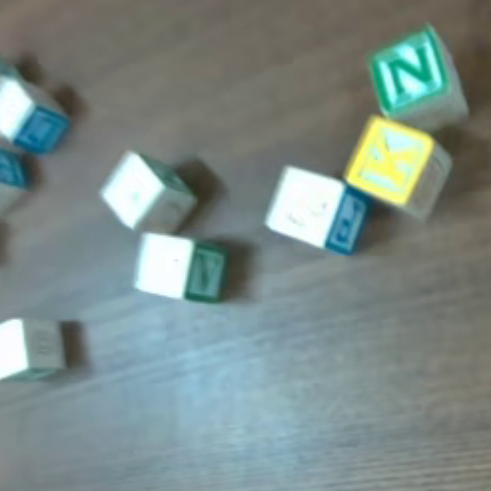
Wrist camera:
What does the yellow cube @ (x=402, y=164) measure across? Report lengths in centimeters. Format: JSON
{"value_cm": 4.1}
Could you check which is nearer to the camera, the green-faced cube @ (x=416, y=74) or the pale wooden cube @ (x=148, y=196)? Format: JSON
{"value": "green-faced cube"}
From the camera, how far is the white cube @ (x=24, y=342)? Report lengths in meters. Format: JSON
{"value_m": 0.368}
